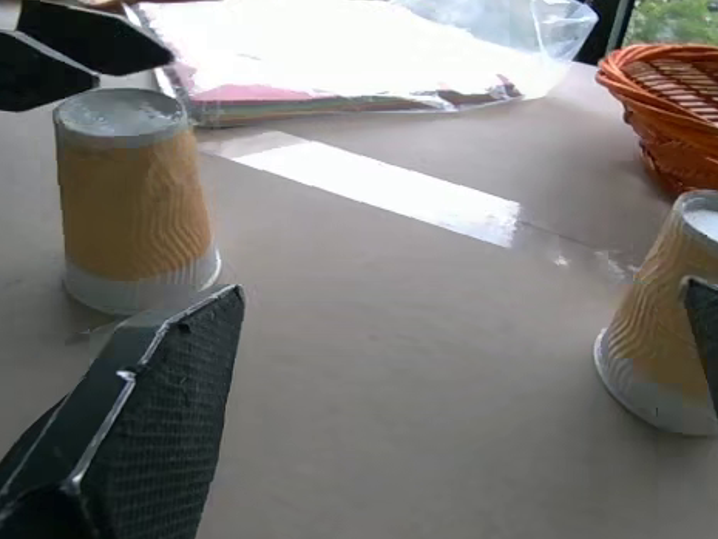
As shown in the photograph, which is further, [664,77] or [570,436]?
[664,77]

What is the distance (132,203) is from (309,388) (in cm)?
10.3

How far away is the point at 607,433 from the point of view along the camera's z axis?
230 millimetres

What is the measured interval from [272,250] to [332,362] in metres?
0.08

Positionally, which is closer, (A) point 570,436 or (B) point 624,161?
(A) point 570,436

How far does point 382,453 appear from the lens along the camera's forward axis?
21.8 cm

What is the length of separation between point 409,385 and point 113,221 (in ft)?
0.45

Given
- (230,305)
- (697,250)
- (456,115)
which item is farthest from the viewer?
(456,115)

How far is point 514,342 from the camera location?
26.9 centimetres

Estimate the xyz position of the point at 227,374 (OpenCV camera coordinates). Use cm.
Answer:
(-2.0, 1.6, 9.8)

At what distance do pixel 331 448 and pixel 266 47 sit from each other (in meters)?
0.39

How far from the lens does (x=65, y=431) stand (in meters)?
0.06

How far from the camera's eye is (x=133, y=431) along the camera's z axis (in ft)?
0.22

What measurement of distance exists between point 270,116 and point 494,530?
1.103 ft

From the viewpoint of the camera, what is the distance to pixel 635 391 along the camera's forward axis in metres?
0.24

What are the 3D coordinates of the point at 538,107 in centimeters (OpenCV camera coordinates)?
(15.7, -14.2, 51.6)

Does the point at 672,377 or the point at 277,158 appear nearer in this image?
the point at 672,377

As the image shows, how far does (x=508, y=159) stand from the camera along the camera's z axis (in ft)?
1.39

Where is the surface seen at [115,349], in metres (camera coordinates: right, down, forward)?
(-0.029, 0.010, 0.075)

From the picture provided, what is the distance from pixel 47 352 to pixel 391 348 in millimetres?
138

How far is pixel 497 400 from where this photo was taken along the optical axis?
24.1 cm

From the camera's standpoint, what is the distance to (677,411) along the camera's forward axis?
227mm

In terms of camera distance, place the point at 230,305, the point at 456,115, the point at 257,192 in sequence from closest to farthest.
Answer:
the point at 230,305 < the point at 257,192 < the point at 456,115
